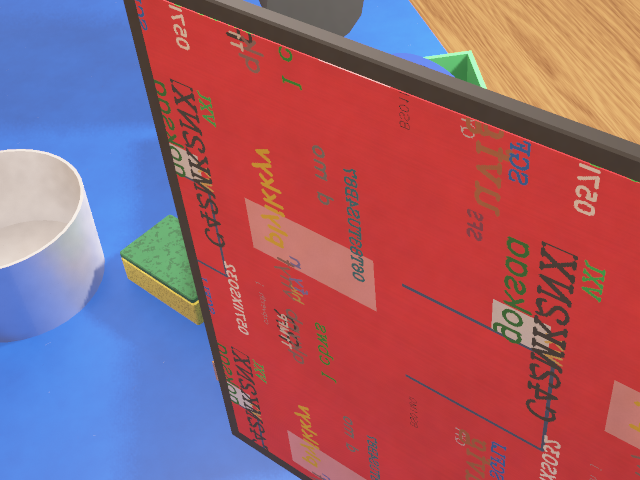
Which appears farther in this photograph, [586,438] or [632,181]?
[586,438]

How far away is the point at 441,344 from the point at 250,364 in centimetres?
17.8

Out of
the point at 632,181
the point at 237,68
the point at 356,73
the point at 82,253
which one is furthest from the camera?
the point at 82,253

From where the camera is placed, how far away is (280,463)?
672mm

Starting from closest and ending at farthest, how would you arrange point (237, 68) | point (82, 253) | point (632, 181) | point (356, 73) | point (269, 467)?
point (632, 181)
point (356, 73)
point (237, 68)
point (269, 467)
point (82, 253)

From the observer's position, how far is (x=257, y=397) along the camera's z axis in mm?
629

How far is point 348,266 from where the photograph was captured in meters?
0.470

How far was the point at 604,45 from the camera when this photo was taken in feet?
9.192

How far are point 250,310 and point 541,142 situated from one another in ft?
0.842

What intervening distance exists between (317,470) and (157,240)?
38.5 cm

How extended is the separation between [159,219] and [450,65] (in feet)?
1.154

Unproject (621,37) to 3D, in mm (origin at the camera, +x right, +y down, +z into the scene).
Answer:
(850, -571, 2822)

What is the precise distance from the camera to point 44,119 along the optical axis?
3.864 ft

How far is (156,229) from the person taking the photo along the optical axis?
97.0cm

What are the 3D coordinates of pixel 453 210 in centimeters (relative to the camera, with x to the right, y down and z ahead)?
(5.3, -1.2, 39.6)

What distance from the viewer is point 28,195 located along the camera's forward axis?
3.350 feet

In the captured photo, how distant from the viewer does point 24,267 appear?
2.873ft

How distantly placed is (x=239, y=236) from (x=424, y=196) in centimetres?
14.4

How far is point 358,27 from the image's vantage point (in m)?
1.262

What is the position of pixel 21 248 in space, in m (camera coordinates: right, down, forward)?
(-0.303, 0.009, 1.016)

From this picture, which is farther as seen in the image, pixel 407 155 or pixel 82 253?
pixel 82 253

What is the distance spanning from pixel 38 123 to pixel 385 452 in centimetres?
75.7
